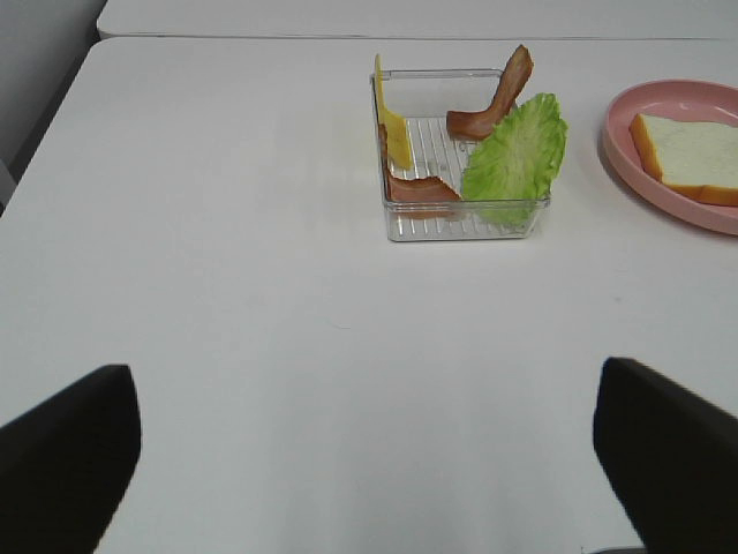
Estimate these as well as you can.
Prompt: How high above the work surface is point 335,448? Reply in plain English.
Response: Measured up from the work surface, point 335,448 is at 0.0 centimetres.

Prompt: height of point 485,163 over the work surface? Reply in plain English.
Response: Measured up from the work surface, point 485,163 is at 1.6 centimetres.

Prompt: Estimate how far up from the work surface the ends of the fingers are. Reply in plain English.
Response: The fingertips are 24.2 centimetres off the work surface.

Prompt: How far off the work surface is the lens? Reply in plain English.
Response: The camera is 35.5 centimetres above the work surface.

